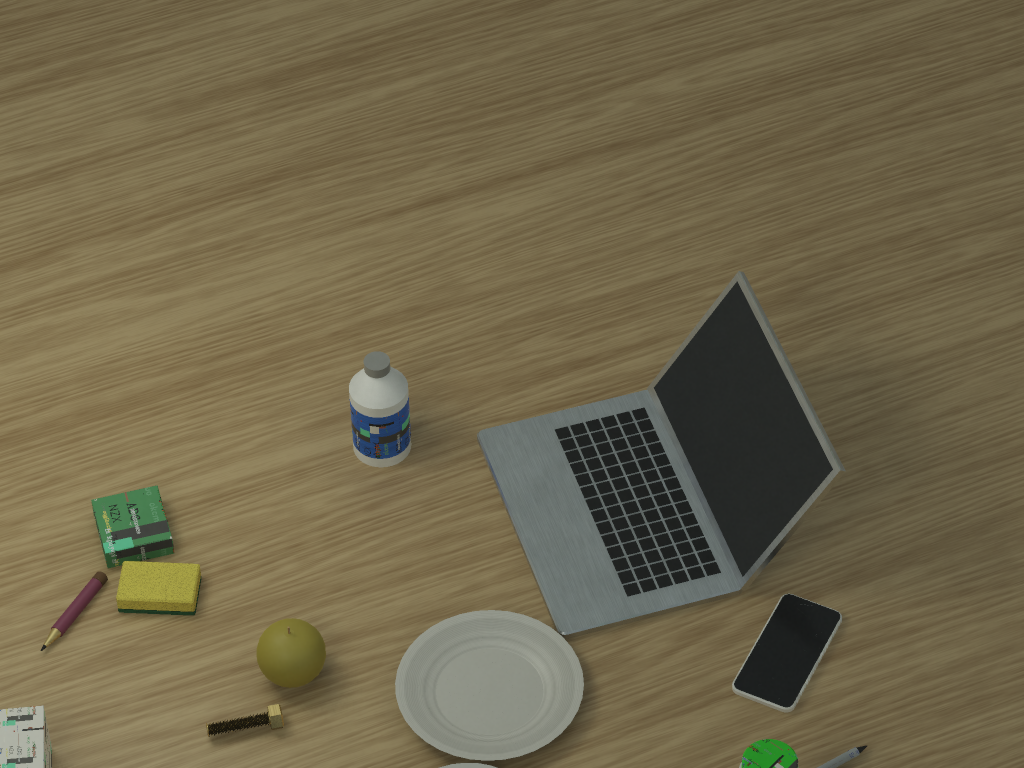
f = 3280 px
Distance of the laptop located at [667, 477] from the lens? About 3.78 m
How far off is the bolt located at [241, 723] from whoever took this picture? About 3.55 m
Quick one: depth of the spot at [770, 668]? About 3.60 m
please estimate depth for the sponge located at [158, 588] About 3.66 m
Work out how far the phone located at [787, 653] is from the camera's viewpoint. About 3.61 m
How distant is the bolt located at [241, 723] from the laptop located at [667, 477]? About 0.59 m
